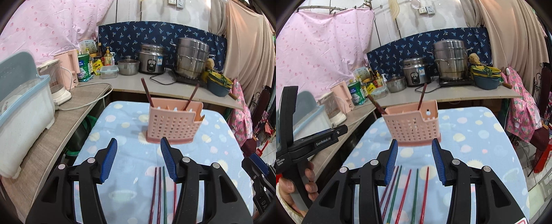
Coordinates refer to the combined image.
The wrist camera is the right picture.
Seen from the camera, pixel (338, 82) lies at a depth of 77.0 cm.
Seen from the camera, pixel (484, 62) lies at a depth of 79.9 cm.
Seen from the camera, the pink perforated utensil holder located at (414, 125) lies at a depth of 35.4 cm.
Seen from the camera, pixel (346, 138) lies at a depth of 45.6 cm.
Seen from the camera, pixel (418, 181) lies at a depth of 26.9 cm.
Seen from the camera, pixel (385, 31) lies at a depth of 100.2 cm.
Seen from the camera, pixel (332, 90) lies at a depth of 61.7 cm.
Pixel (425, 27) has a depth from the camera of 91.6 cm.
